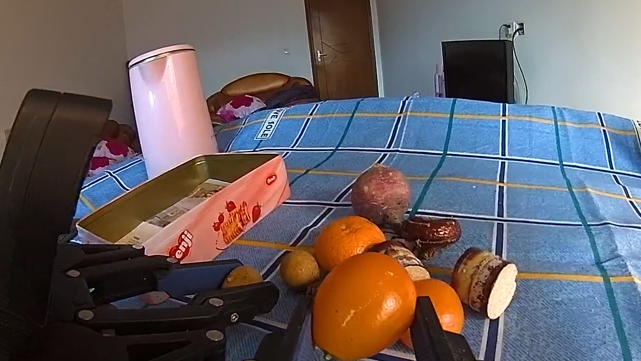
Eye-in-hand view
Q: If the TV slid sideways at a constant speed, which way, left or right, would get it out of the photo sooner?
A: right
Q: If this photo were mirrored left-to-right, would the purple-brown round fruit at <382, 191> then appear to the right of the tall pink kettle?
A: no
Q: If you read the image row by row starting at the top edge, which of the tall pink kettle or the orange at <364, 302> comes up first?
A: the tall pink kettle
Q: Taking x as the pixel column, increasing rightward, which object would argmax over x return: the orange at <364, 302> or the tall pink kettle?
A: the orange
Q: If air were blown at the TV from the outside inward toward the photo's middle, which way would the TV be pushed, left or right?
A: left
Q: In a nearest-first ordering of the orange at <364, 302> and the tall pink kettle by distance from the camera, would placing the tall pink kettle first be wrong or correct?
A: wrong
